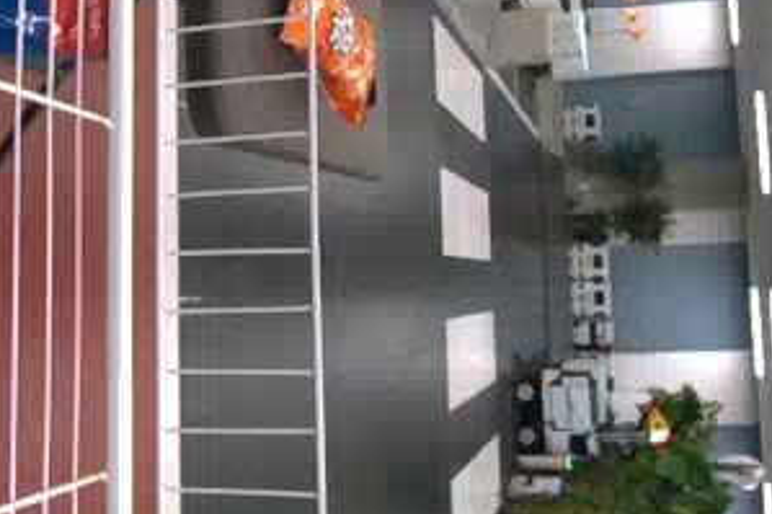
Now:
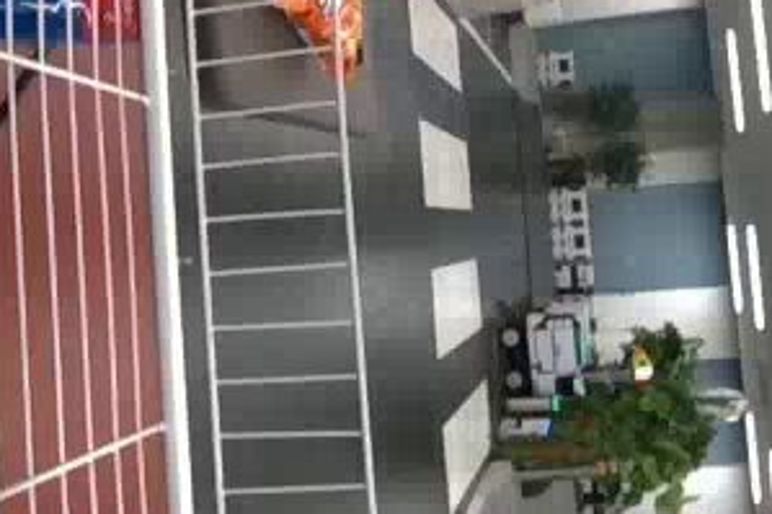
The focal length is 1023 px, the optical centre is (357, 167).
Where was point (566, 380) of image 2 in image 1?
[580, 439]
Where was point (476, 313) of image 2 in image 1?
[490, 366]
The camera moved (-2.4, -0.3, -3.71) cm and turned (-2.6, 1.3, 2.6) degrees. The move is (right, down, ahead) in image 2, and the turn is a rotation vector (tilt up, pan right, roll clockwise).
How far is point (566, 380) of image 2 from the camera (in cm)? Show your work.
Same point in image 1: (580, 439)
Lens distortion: small
With the camera's turn undone = (580, 439) rotated by (2.6, -1.3, -2.6) degrees = (564, 379)
Shift in x = 564 - 566 = -2 px, too small to triangulate
Depth: about 799.4 cm
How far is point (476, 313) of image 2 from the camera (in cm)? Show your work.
Same point in image 1: (490, 366)
Lens distortion: small
With the camera's turn undone = (490, 366) rotated by (2.6, -1.3, -2.6) degrees = (473, 312)
Shift in x = 473 - 476 = -3 px, too small to triangulate
Depth: about 688.5 cm
